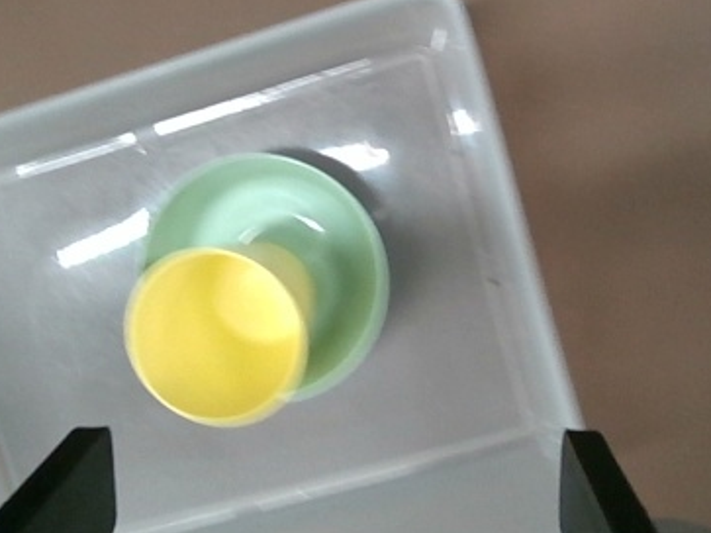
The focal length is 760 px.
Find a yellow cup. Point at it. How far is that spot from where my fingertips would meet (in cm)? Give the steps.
Where the fingertips would meet: pixel (338, 475), depth ≈ 16.4 cm
Yellow cup: pixel (216, 326), depth ≈ 38.6 cm
Ahead = object depth - fingertip depth = 38.6 - 16.4 = 22.2 cm
Right of the fingertips ≈ -7.6 cm
Down from the fingertips ≈ 0.8 cm
Total distance = √(ahead² + right² + down²) = √(22.2² + (-7.6)² + 0.8²) = 23.5 cm
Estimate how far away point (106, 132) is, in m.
0.40
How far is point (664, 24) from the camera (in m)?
0.39
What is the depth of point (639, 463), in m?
0.40
